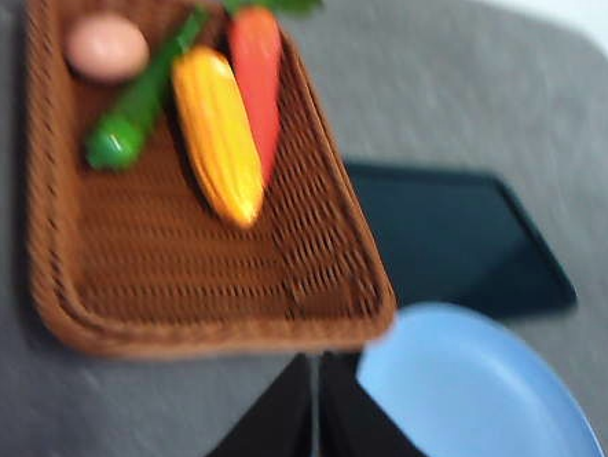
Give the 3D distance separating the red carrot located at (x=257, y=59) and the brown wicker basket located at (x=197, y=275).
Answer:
approximately 16.8 cm
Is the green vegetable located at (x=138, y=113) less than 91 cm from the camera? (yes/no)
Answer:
yes
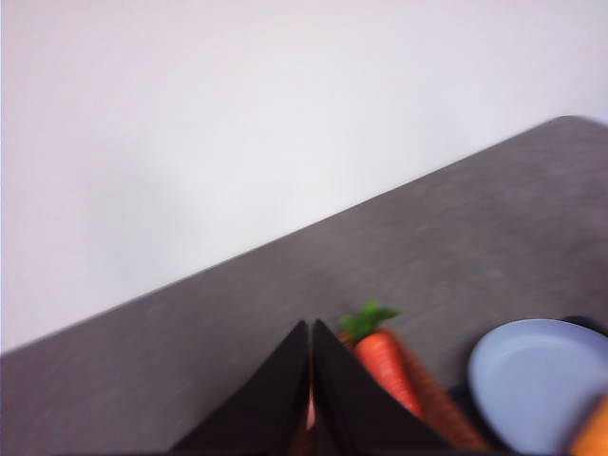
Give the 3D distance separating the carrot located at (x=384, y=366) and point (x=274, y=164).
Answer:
approximately 37.7 cm
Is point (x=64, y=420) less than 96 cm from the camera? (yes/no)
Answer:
yes
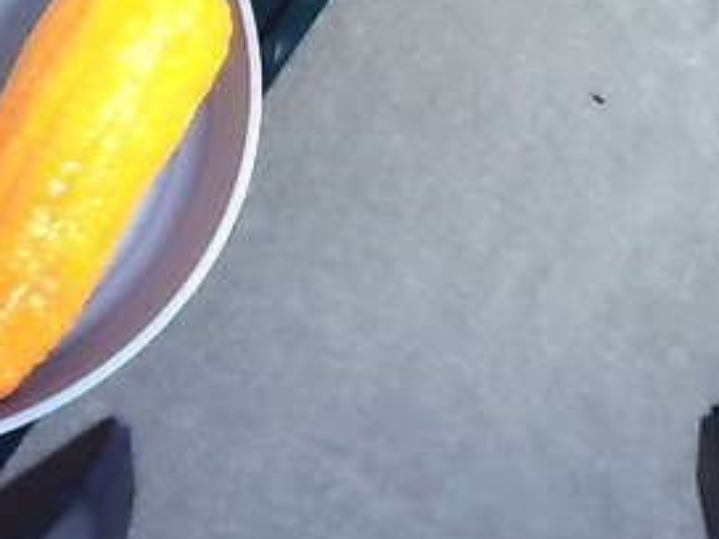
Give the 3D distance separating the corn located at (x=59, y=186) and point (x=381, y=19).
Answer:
approximately 14.2 cm
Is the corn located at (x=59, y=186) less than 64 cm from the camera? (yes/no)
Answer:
yes
